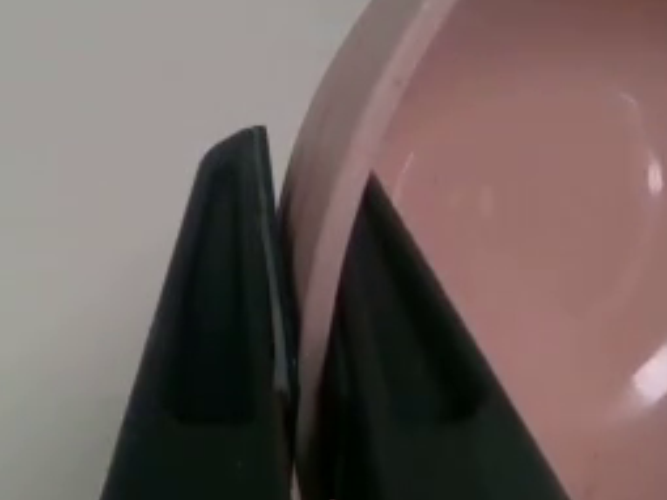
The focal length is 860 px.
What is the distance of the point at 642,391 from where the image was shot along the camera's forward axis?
0.167m

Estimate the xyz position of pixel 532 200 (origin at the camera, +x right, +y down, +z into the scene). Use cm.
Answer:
(3.5, -0.9, 15.7)

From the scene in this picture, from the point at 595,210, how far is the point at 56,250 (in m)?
0.342

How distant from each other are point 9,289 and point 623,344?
32.8 cm

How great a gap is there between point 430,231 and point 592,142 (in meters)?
0.035

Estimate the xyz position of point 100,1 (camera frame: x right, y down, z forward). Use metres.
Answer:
(-0.174, -0.186, 0.619)

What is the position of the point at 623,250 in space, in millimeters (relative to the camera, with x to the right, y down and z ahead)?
(53, 0, 165)

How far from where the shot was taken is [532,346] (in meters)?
0.161

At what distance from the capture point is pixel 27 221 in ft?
1.473

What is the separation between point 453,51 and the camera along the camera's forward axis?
0.449 feet

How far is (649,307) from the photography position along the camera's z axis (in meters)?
0.168

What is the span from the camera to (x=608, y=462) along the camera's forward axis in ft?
0.536

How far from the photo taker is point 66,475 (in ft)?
1.197

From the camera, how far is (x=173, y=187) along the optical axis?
51.8 cm

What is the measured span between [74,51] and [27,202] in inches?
6.14

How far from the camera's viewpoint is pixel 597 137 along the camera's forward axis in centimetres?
15.9

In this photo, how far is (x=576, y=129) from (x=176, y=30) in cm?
52.7
